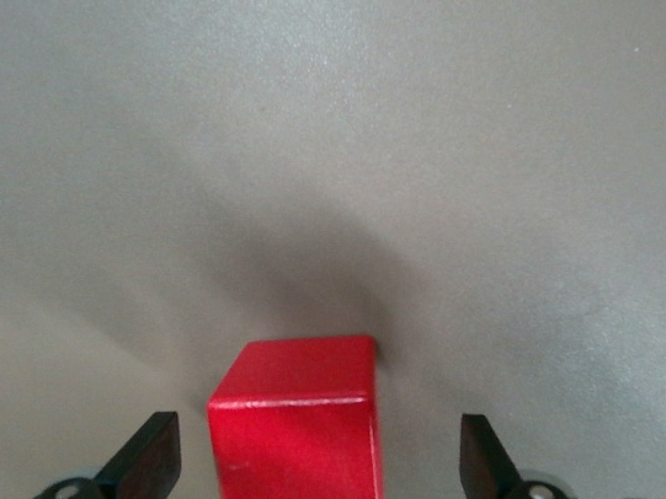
closer to camera: the surface at (339, 420) or the surface at (440, 245)?
a) the surface at (339, 420) b) the surface at (440, 245)
a
closer to camera: the surface at (512, 10) or the surface at (86, 255)?
a) the surface at (86, 255) b) the surface at (512, 10)
b
Say the depth of the surface at (429, 139).
a) 166mm b) 80mm
a
70mm: is the surface at (353, 16) farther than that from the camera?
a) No b) Yes
b
